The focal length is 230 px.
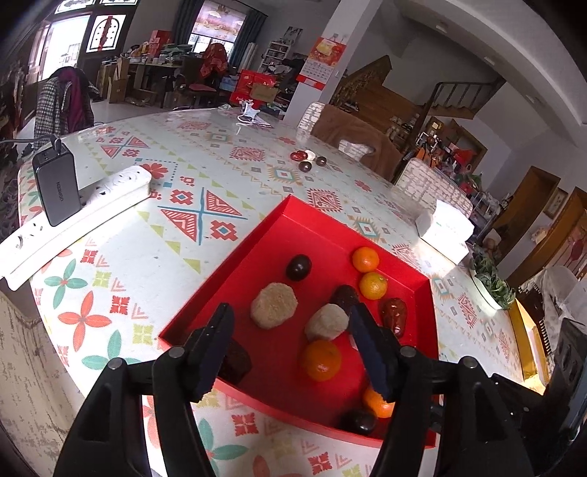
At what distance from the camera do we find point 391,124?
10.302 ft

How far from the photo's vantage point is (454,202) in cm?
84.7

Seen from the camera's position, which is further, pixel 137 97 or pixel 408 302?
pixel 137 97

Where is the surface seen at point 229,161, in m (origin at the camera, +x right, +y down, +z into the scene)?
(-0.115, -0.155, 0.377)

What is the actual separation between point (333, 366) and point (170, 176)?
1.035 feet

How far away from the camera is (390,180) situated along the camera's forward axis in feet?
3.062

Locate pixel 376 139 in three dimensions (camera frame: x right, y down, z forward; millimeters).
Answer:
(362, -469, 852)

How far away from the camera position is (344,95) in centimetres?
302.2

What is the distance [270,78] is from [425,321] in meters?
2.951

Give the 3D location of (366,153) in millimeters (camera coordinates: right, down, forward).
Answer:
(321, -406, 886)

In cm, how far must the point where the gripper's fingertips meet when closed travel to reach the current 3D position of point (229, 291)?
8.6

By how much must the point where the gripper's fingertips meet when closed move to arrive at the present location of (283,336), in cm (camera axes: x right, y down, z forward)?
(-0.8, 4.2, 5.4)

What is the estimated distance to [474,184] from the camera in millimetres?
2167

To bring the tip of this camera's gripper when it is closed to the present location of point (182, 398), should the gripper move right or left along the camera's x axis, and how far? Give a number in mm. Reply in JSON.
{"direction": "left", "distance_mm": 32}

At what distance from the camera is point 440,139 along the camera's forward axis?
245.6 cm

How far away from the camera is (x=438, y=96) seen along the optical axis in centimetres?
313.3

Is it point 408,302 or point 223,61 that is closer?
point 408,302

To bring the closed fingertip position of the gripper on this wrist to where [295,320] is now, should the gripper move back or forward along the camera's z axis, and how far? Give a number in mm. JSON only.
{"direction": "forward", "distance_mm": 70}

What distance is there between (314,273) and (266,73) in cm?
308.1

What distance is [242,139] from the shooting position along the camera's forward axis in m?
0.479

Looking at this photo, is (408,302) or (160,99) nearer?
(408,302)

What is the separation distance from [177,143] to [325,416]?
1.561 ft

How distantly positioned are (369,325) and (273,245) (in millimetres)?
183

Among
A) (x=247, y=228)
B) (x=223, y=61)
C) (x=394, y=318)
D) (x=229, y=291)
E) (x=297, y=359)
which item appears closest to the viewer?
(x=297, y=359)

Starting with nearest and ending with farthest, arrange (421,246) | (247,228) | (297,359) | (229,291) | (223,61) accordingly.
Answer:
(297,359), (229,291), (247,228), (421,246), (223,61)

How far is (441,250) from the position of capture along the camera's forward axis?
464 mm

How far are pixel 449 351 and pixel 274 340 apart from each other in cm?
26.4
